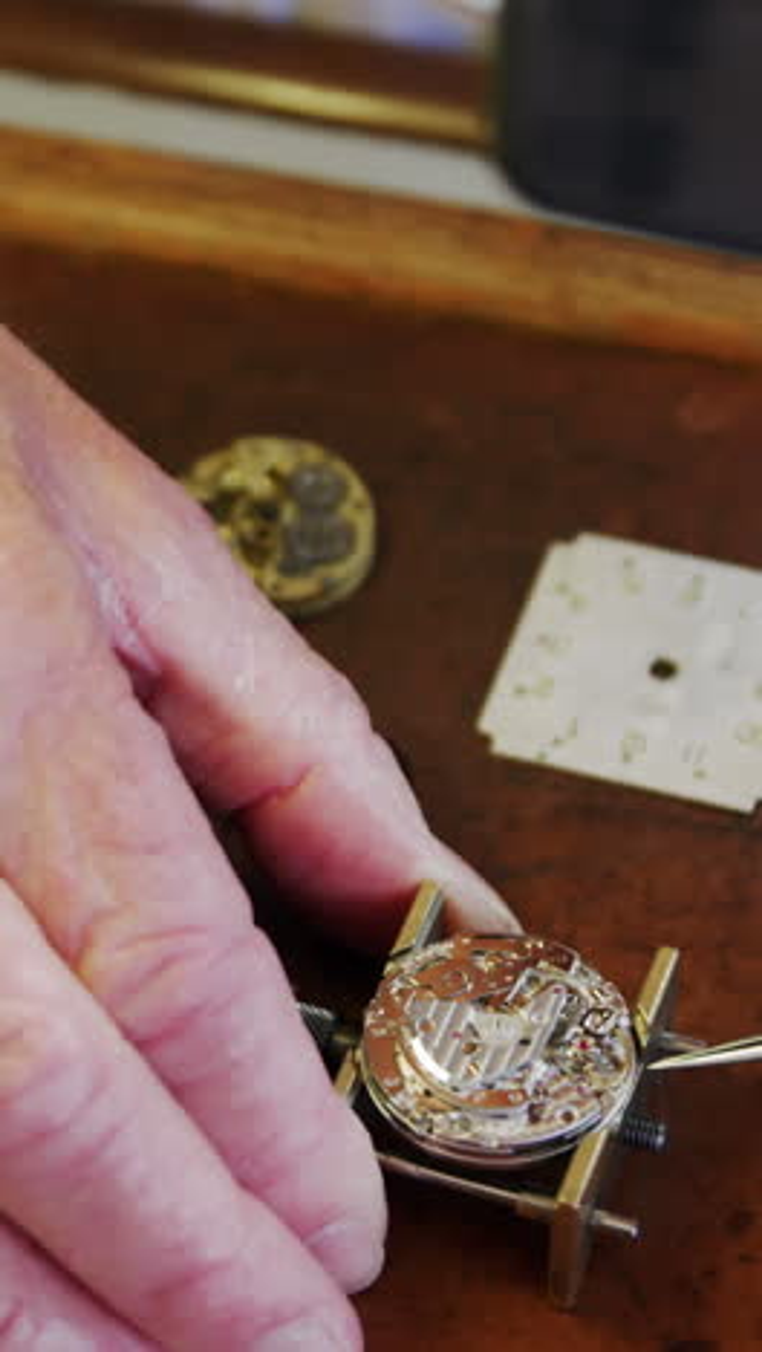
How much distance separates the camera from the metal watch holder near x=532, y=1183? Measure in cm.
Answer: I'd estimate 31.5 cm.
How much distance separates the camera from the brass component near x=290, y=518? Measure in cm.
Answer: I'd estimate 40.1 cm.
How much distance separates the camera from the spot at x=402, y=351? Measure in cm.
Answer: I'd estimate 44.3 cm.
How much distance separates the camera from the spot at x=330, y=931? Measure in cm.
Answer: I'd estimate 35.1 cm.
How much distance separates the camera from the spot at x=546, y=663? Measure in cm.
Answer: I'd estimate 39.1 cm.
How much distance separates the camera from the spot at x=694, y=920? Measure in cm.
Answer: I'd estimate 35.7 cm.
